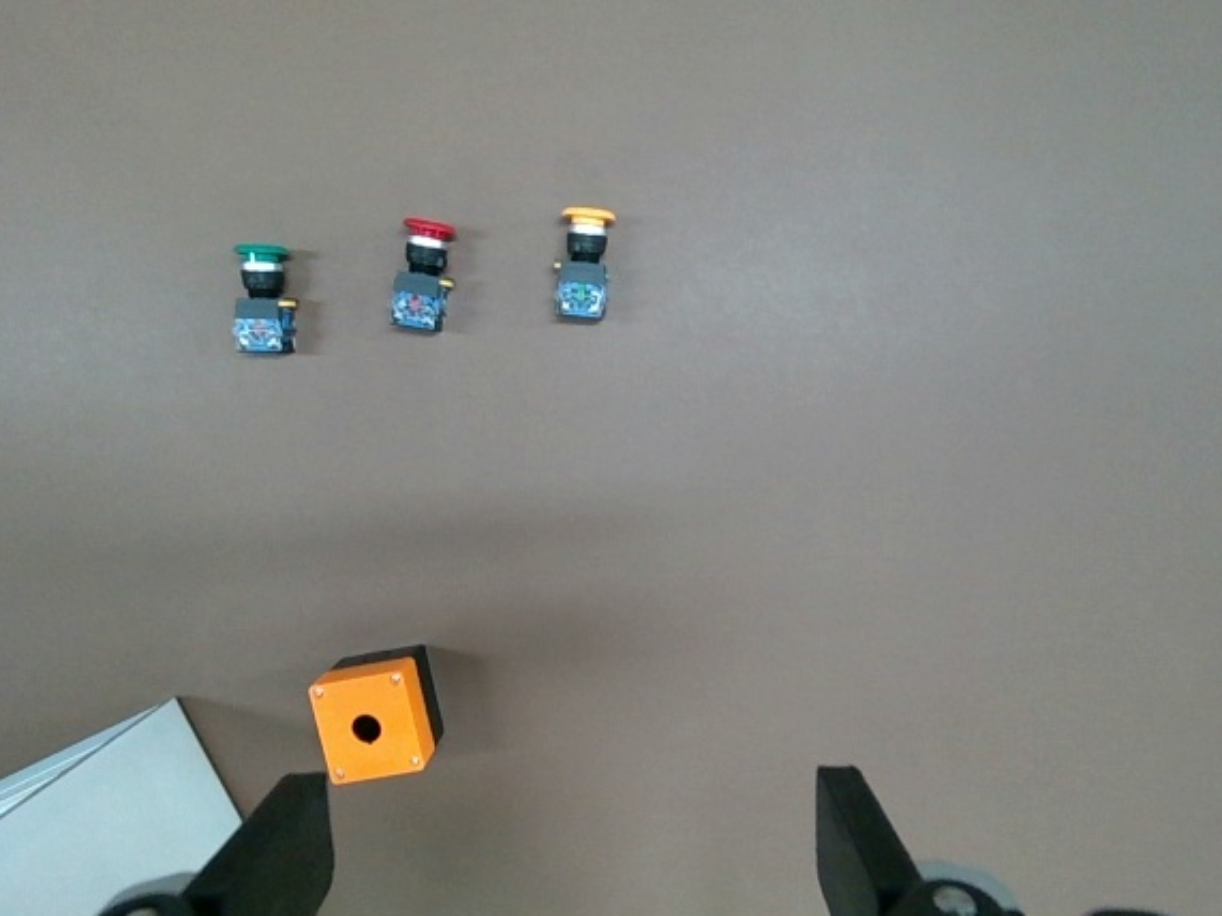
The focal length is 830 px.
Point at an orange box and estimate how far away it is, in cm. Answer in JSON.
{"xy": [377, 715], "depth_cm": 59.8}
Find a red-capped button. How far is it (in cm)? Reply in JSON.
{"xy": [424, 227], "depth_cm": 58.8}
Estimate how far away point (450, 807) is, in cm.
67.5
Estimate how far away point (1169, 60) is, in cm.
58.6
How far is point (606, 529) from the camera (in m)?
0.641
